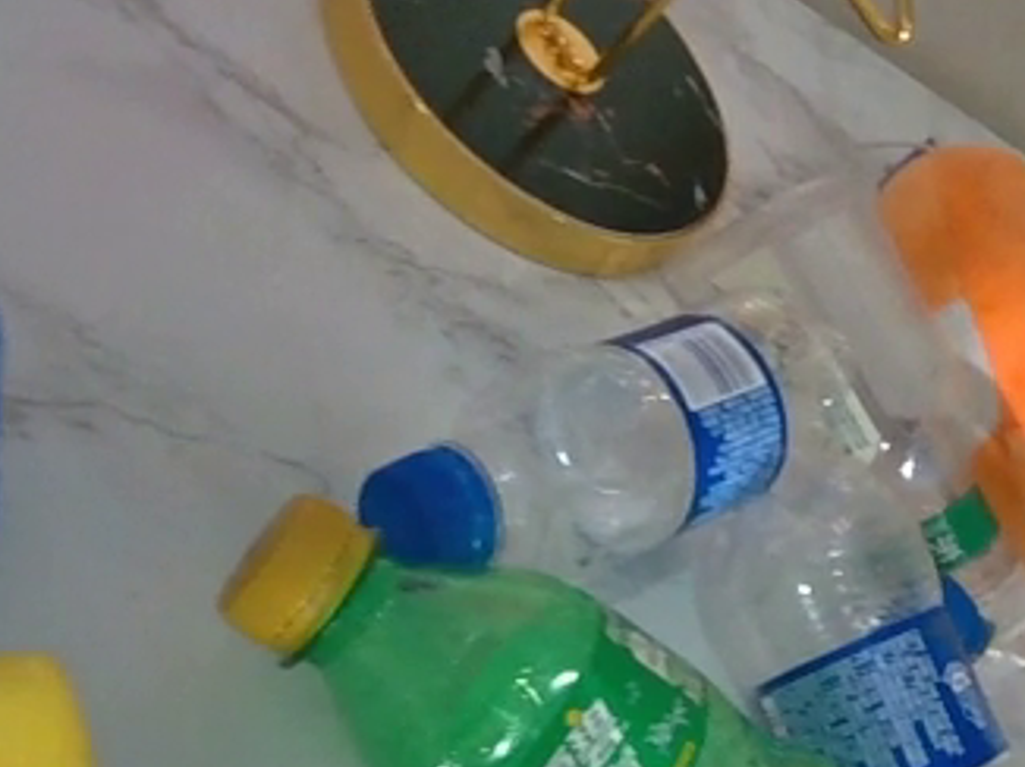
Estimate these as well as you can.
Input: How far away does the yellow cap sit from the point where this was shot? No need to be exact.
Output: approx. 232 millimeters
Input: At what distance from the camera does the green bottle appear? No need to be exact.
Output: approx. 236 millimeters
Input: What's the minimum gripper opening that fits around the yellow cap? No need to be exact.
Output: approx. 29 millimeters
